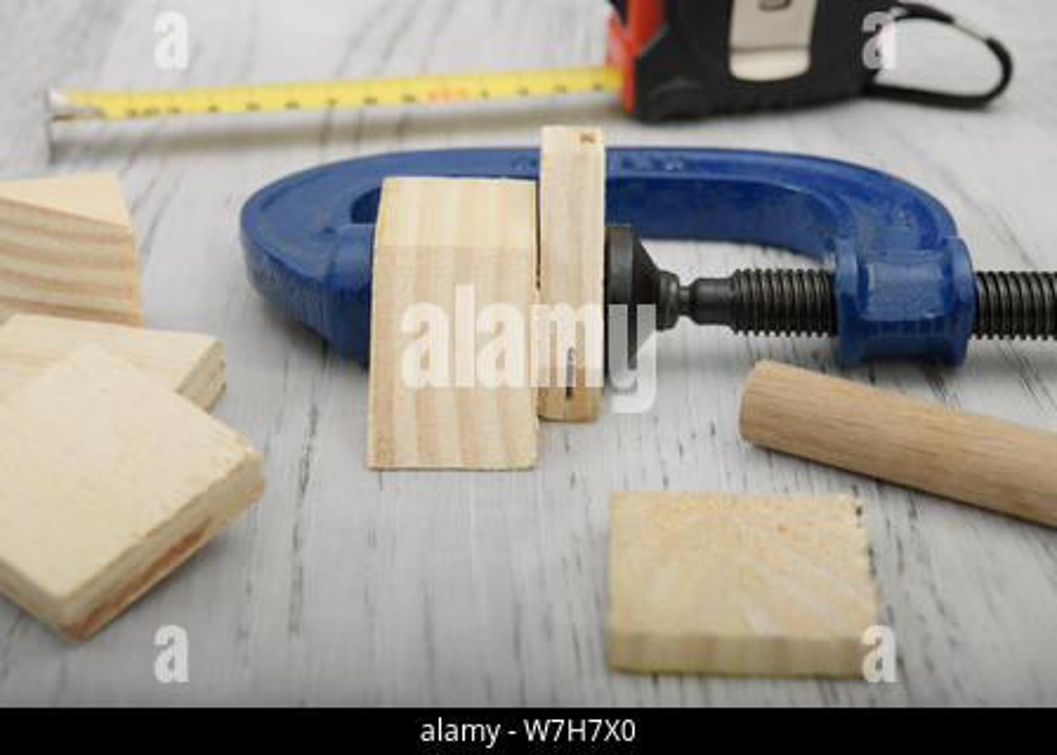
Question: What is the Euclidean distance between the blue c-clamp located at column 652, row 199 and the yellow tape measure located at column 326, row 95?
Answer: My estimate is 10.1 centimetres.

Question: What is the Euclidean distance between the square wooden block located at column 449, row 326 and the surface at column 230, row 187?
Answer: My estimate is 12.5 centimetres.

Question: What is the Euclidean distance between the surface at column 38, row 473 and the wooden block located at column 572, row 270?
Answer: My estimate is 9.9 centimetres.

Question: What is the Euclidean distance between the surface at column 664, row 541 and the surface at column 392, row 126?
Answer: My estimate is 20.6 centimetres.

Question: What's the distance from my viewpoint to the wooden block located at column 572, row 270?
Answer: 37.4 centimetres from the camera.

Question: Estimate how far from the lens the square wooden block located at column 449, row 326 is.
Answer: It's 37.1 centimetres away.

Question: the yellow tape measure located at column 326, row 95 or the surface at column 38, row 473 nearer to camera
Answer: the surface at column 38, row 473

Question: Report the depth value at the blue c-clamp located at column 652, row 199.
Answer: Its depth is about 44.6 centimetres.

